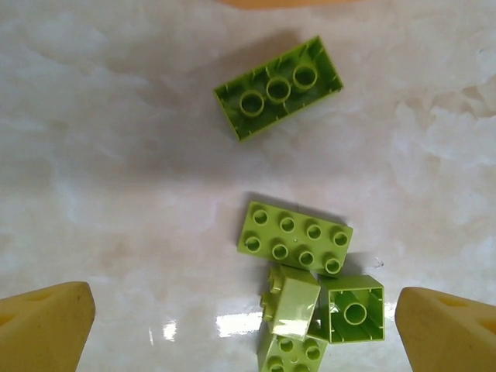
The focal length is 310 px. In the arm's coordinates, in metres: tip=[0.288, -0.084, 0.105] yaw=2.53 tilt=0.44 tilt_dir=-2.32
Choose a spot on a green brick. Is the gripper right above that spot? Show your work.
Green brick: pixel (297, 79)
Where the gripper would land: (236, 244)
Gap right in the picture ≈ 0.034 m
Gap up in the picture ≈ 0.093 m
Picture right, in the arm's axes = (cos(yaw), sin(yaw)) = (cos(2.53), sin(2.53)) = (-0.819, 0.574)
Picture up, in the arm's axes = (-sin(yaw), cos(yaw)) = (-0.574, -0.819)
Move = gap right · picture right + gap up · picture up = 0.034 · (-0.819, 0.574) + 0.093 · (-0.574, -0.819) = (-0.081, -0.057) m
Target = tip + move = (0.288, -0.084) + (-0.081, -0.057) = (0.207, -0.141) m
Length of the move = √((-0.081)² + (-0.057)²) = 0.099 m
Lined up (within 0.02 m)? 0.099 ≥ 0.02, so no
